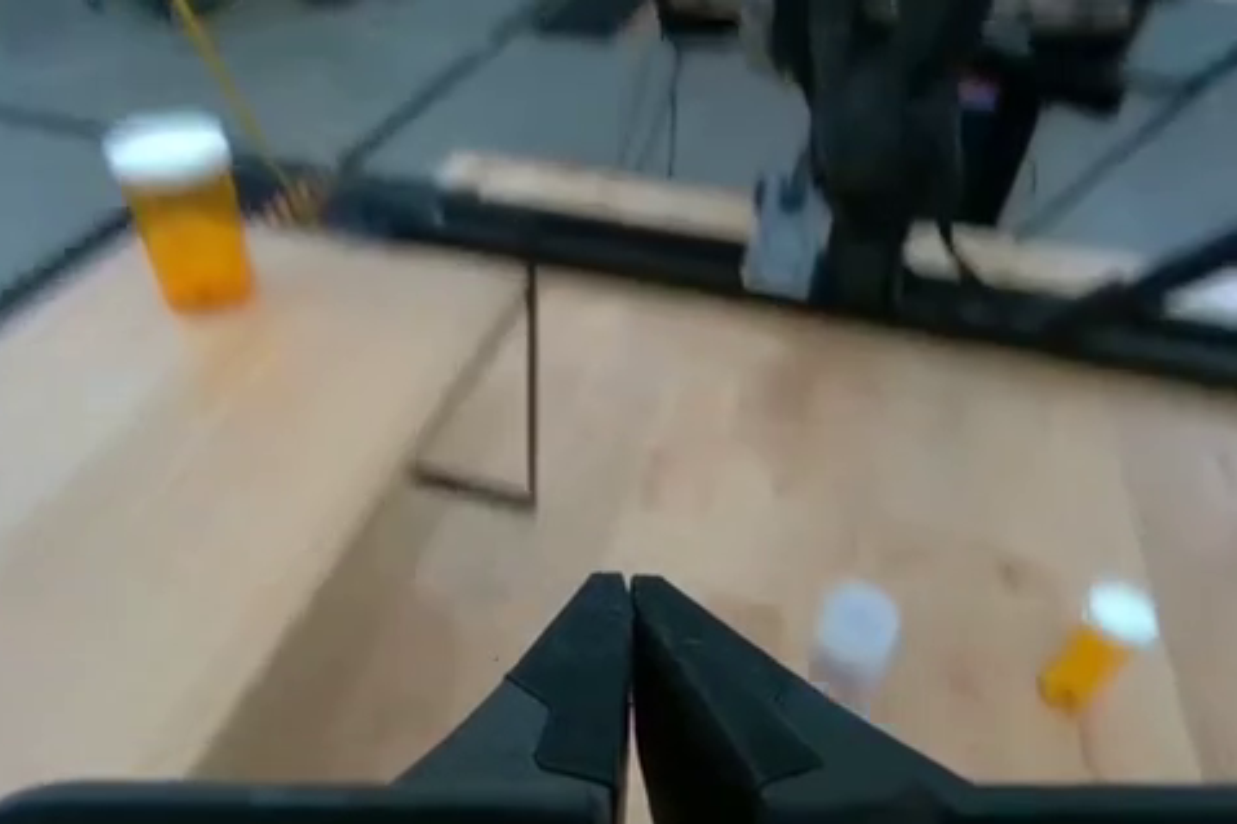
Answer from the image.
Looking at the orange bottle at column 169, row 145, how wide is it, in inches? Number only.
1.5

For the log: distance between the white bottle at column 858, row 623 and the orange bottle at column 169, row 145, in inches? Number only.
13.4

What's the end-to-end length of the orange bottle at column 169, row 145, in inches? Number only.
3.1

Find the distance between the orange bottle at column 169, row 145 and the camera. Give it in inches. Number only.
12.7

